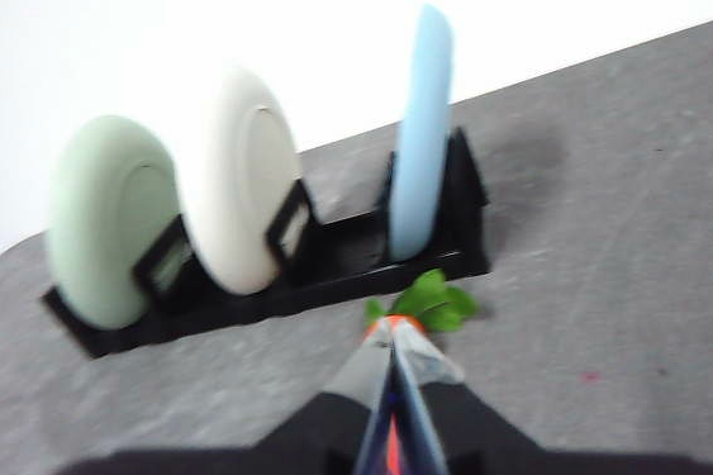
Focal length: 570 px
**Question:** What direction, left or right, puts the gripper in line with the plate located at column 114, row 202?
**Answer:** For the plate located at column 114, row 202, it's left.

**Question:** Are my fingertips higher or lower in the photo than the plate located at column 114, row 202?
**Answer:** The fingertips are lower in the photo.

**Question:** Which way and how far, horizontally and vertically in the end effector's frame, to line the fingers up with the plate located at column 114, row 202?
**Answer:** It's 22.9 cm left and 7.8 cm down in the gripper's frame.

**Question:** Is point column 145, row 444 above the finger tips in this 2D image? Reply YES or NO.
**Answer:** NO.

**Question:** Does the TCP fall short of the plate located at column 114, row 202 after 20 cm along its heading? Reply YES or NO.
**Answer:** YES.

